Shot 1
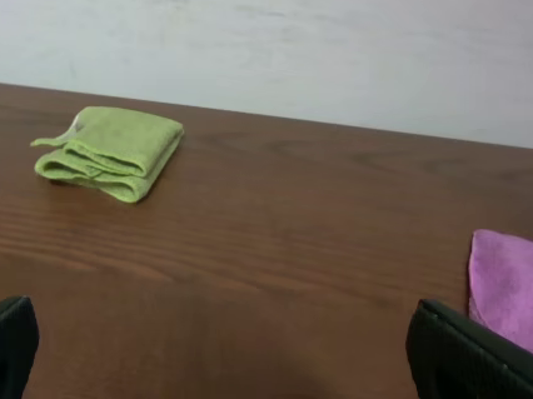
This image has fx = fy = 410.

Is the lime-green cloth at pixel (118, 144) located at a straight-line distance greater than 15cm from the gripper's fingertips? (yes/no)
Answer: Yes.
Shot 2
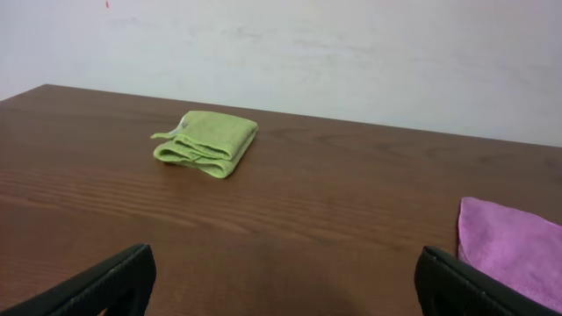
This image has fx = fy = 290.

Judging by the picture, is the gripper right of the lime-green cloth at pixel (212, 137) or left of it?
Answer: right
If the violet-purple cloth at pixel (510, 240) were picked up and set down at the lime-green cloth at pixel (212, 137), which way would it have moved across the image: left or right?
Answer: left
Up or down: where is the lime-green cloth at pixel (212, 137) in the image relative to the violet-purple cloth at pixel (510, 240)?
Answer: up
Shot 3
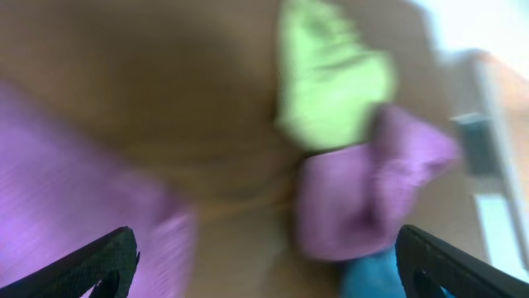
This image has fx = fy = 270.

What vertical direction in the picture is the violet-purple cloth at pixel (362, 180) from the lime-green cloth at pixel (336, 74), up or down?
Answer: down
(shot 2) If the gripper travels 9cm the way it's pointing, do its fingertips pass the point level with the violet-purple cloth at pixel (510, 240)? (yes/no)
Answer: No.
